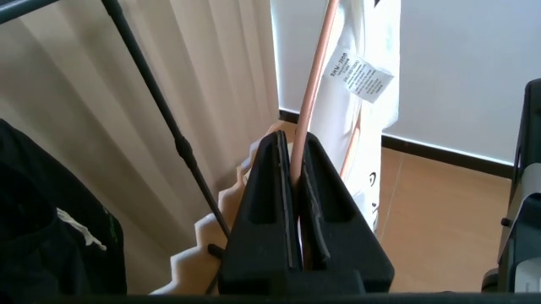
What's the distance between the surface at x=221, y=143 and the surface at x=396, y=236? about 0.91 m
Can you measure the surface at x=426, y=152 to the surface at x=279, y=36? about 0.99 m
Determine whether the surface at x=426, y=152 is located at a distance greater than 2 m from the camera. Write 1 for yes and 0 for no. 0
